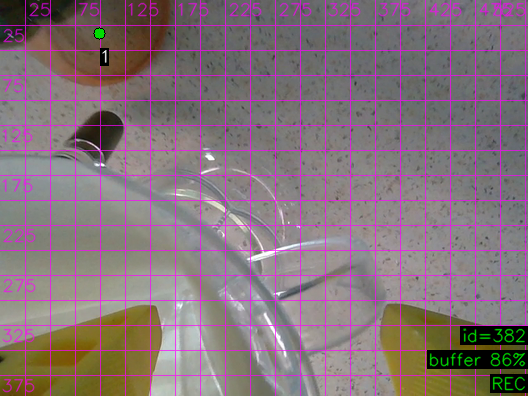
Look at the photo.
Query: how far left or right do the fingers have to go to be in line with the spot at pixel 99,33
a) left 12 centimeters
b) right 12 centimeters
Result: a)
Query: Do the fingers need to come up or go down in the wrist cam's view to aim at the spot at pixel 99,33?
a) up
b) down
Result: a)
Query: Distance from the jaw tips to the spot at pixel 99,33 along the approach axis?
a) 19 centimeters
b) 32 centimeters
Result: a)
